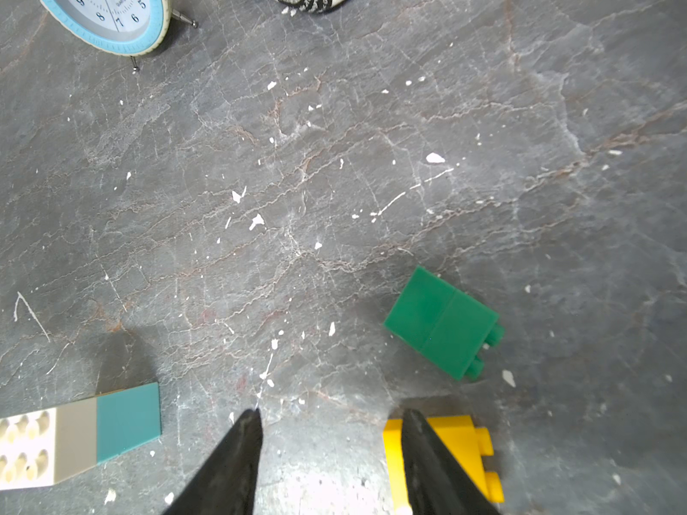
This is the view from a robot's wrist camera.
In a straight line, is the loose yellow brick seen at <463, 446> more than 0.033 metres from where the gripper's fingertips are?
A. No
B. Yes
B
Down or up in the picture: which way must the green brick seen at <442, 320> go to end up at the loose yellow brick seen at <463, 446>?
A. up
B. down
B
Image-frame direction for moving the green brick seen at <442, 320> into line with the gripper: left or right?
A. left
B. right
A
